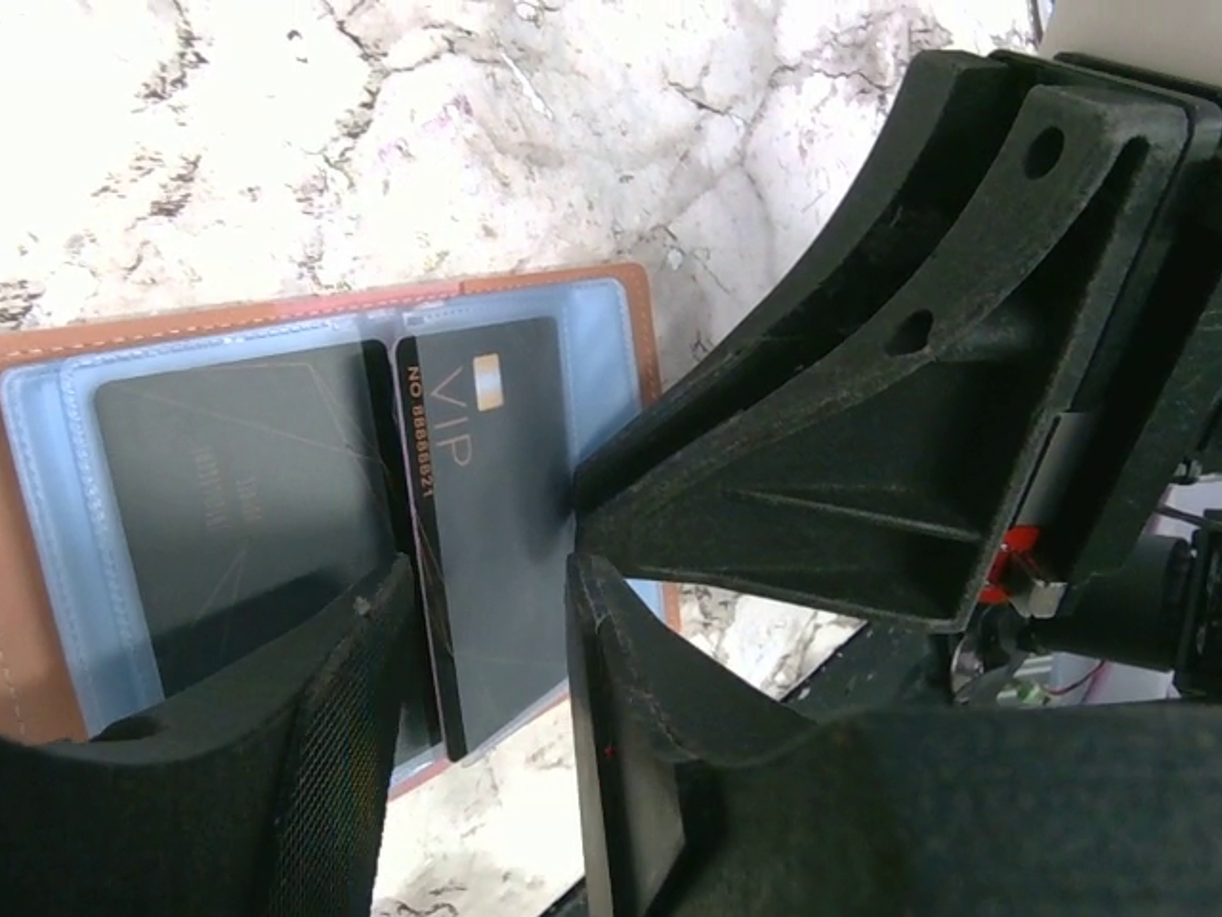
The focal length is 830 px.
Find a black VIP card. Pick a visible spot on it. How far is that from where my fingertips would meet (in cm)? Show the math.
Where the fingertips would meet: pixel (488, 572), depth: about 14.9 cm
Black VIP card: pixel (478, 377), depth: about 17.3 cm
Forward = object depth - fingertip depth = 17.3 - 14.9 = 2.4 cm
Right of the fingertips: about -0.3 cm
Down from the fingertips: about -3.8 cm
Straight-line distance = sqrt(forward^2 + right^2 + down^2) = sqrt(2.4^2 + (-0.3)^2 + (-3.8)^2) = 4.5 cm
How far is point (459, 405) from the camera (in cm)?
16.9
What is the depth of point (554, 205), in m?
0.197
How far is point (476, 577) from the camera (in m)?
0.175
